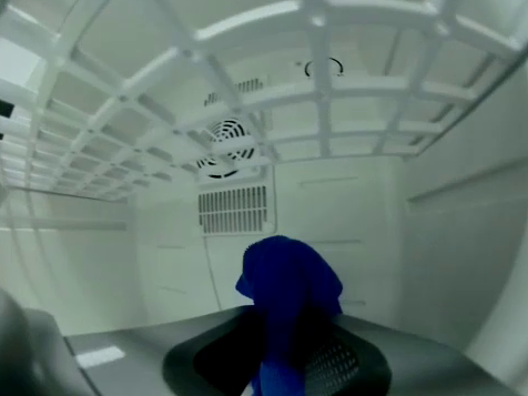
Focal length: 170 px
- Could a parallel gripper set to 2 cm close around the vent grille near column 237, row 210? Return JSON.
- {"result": false}
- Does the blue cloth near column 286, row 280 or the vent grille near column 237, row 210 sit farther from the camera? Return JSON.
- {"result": "vent grille"}
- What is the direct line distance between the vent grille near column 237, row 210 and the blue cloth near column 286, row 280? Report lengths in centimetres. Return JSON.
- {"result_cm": 11.4}
